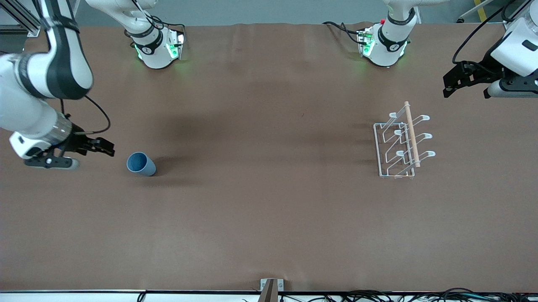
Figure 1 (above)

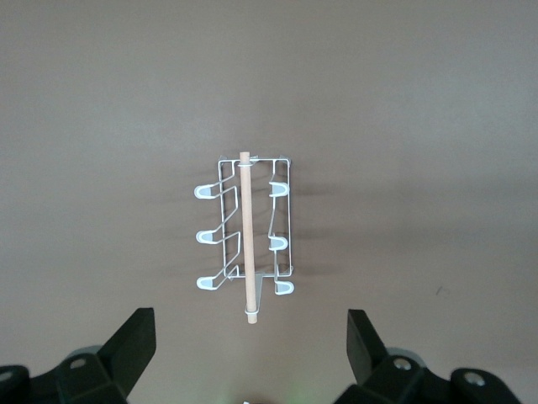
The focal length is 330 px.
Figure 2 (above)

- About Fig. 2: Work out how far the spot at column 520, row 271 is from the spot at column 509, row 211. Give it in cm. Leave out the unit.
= 12.4
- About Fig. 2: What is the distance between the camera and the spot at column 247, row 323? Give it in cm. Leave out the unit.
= 66.9
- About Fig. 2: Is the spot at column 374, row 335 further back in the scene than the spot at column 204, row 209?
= no
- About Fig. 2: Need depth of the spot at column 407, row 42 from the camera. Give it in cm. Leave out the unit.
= 57.7
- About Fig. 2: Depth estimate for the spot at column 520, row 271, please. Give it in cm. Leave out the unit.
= 63.7
